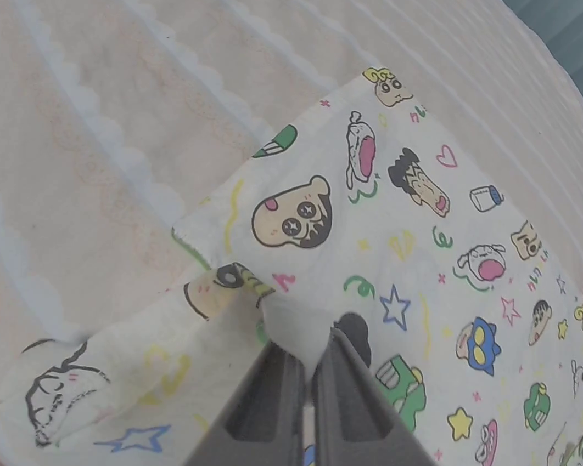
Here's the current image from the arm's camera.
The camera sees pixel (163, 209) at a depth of 0.143 metres.
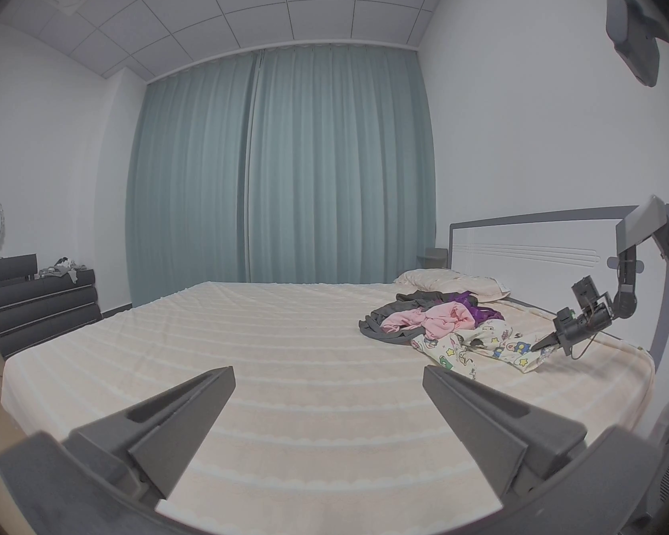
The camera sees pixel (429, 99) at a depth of 1.596 metres.
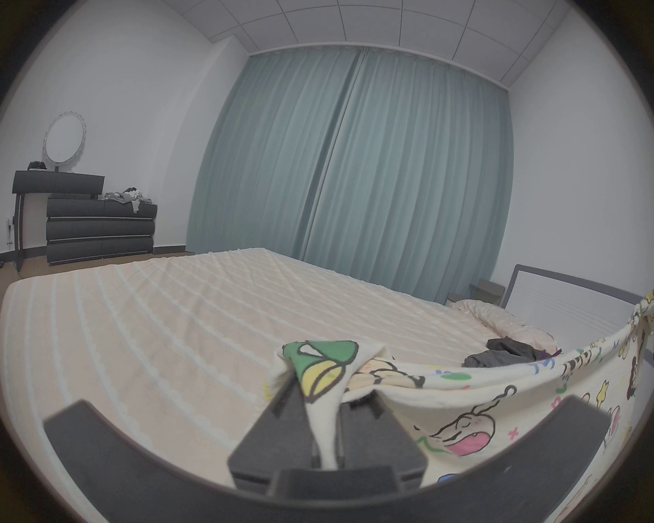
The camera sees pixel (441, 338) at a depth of 0.561 metres.
